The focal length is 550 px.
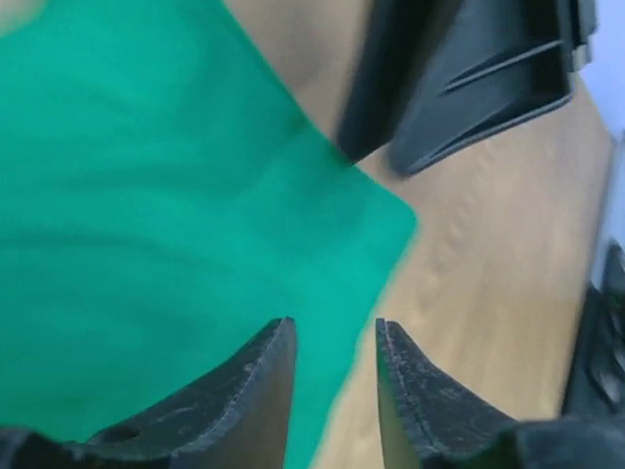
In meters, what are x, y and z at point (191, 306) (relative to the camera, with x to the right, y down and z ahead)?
(-0.051, 0.031, 0.232)

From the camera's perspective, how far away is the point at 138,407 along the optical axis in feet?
0.68

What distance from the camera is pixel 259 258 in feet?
0.85

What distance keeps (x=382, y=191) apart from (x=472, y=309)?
11.7cm

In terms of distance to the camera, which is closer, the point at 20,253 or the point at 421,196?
the point at 20,253

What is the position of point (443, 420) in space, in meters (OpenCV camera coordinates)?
(0.019, 0.027, 0.076)

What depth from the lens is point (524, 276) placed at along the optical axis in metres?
0.45

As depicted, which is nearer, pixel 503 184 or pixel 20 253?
pixel 20 253

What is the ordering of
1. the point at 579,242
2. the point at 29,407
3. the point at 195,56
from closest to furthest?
the point at 29,407, the point at 195,56, the point at 579,242

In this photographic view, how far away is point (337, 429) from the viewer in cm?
27.5

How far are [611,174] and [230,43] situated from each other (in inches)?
22.87

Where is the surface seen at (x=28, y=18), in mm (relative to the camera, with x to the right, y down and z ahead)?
(-108, -82, 220)

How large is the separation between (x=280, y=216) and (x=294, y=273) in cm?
2.9

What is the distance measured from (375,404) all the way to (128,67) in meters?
0.21

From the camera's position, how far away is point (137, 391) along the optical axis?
0.686ft

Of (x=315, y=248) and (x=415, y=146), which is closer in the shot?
(x=415, y=146)

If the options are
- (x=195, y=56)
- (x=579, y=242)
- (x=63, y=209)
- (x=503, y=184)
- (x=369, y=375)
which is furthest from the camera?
(x=579, y=242)

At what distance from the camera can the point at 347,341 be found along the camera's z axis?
29.2 centimetres

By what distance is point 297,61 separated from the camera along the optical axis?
0.32 metres

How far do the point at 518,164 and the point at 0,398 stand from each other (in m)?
0.44

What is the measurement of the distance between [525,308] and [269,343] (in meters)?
0.37

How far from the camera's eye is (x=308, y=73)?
32.4cm

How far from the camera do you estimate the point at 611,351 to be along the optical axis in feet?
1.68
